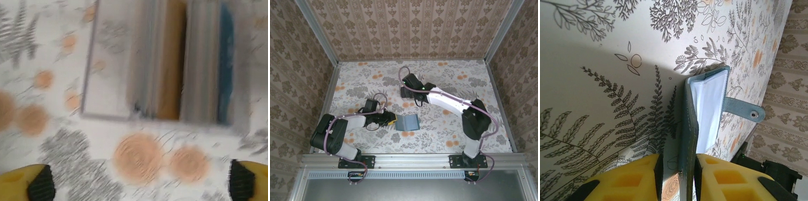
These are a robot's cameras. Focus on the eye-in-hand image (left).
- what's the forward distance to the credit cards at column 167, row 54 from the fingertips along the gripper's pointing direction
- roughly 9.7 cm
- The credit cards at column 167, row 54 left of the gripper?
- no
